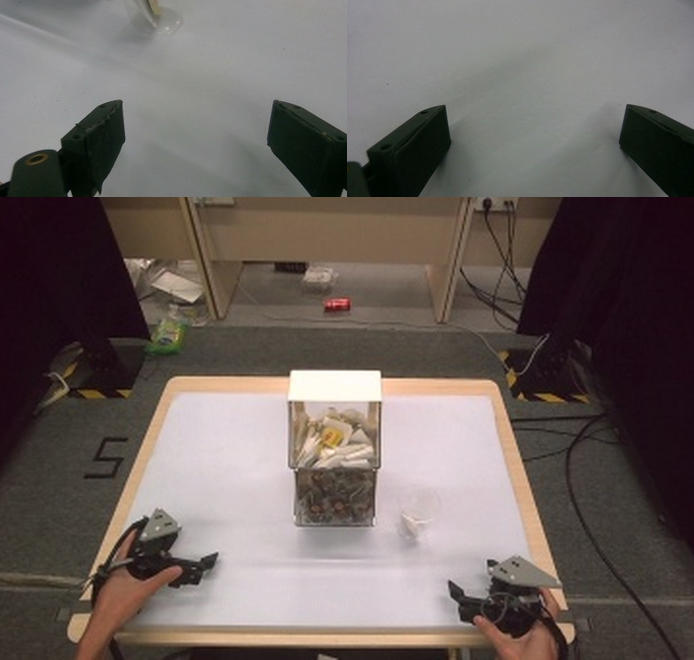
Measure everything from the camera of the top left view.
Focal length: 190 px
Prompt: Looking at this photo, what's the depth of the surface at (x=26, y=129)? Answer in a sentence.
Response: The camera is 0.131 meters from the surface at (x=26, y=129).

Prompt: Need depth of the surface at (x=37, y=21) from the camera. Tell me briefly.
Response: Somewhere near 0.194 meters.

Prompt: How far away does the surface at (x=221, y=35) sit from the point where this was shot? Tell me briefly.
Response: Estimated at 0.171 meters.

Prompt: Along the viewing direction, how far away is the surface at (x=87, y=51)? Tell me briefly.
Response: Looks like 0.168 meters.

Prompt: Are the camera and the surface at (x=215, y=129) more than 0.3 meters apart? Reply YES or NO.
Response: NO.

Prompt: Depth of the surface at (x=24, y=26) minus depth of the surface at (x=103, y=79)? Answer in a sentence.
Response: My estimate is 0.041 meters.

